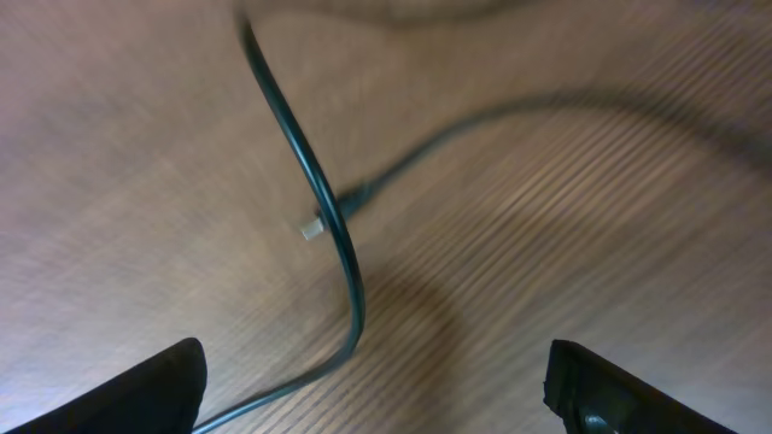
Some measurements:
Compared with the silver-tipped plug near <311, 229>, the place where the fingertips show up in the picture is lower.
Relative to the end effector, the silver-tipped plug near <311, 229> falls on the left.
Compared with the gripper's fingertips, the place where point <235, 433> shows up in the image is lower.
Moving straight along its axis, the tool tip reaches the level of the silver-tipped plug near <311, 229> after 0.056m.
